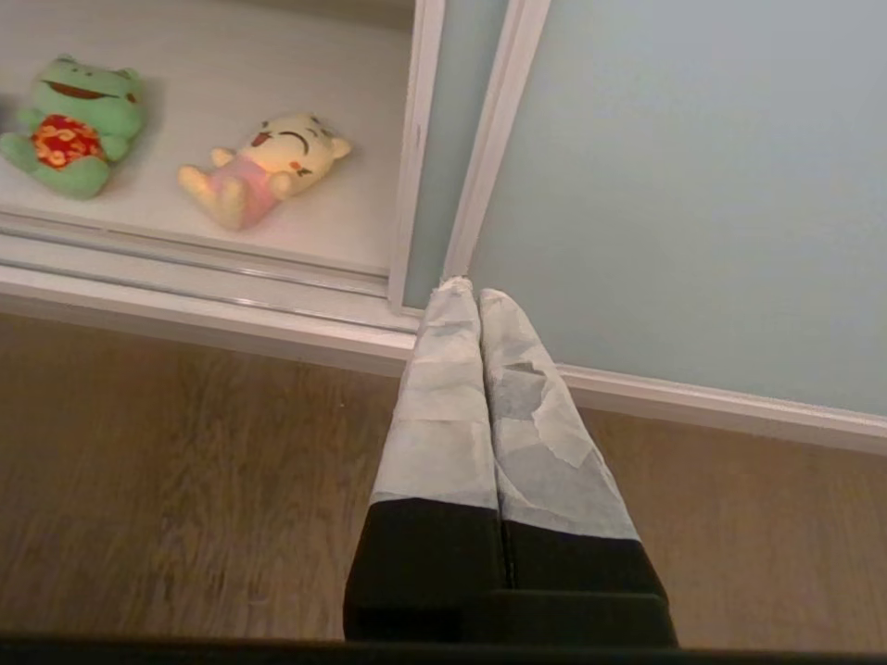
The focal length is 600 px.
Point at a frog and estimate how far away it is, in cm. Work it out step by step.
Position in the image: (83, 117)
Opposite edges: (40, 182), (110, 70)
Size in pixels = sqrt((110 - 40)**2 + (182 - 70)**2) = 132 px
Actual size ~ 17.1 cm
Distance from the camera = focal length * actual size / size in pixels = 600 * 17.1 / 132 = 77.7 cm
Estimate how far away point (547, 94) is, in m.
0.362
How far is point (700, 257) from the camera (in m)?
0.494
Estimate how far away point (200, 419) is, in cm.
73.8
